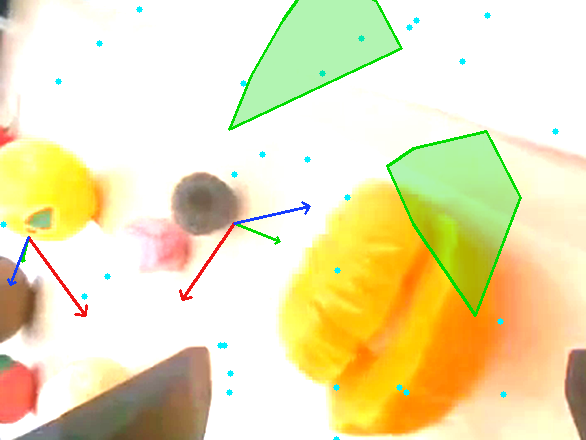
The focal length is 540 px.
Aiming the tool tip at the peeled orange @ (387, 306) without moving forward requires 0 centimetres to the left and 1 centimetre up.
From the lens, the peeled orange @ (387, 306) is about 11 centimetres away.
